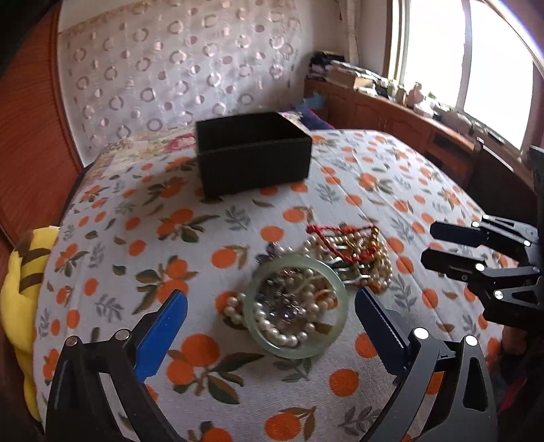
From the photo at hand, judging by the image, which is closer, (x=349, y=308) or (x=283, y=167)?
(x=349, y=308)

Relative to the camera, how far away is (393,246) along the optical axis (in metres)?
0.185

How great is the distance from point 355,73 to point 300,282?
185.3 centimetres

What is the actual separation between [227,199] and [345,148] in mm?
237

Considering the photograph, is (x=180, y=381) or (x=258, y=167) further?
(x=258, y=167)

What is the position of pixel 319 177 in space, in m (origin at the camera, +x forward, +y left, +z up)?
(0.264, -0.062, 0.071)

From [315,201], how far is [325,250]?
74 millimetres

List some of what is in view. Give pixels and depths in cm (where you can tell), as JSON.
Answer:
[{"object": "wooden sideboard", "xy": [408, 133], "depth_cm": 107.2}, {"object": "pale green jade bangle", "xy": [296, 308]}, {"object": "yellow plush toy", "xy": [20, 296]}, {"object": "red cord", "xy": [343, 243]}]

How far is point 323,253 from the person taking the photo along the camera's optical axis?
0.570 feet

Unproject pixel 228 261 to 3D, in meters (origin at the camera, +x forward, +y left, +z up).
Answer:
(0.173, 0.036, -0.025)

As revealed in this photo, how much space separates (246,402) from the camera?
0.322 ft

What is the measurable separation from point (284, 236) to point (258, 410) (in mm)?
147

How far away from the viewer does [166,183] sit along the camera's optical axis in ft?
0.829

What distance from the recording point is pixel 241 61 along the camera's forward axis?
1.498 m

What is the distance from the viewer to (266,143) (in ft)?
0.659

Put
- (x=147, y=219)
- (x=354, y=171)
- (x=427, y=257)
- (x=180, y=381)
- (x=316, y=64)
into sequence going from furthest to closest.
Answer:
(x=316, y=64) > (x=354, y=171) > (x=147, y=219) > (x=427, y=257) > (x=180, y=381)

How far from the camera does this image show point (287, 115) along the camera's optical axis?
1309 millimetres

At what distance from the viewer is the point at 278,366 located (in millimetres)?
116
